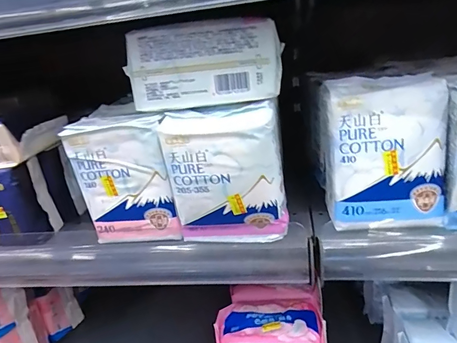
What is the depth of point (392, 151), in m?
0.295
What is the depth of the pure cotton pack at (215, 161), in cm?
32.3
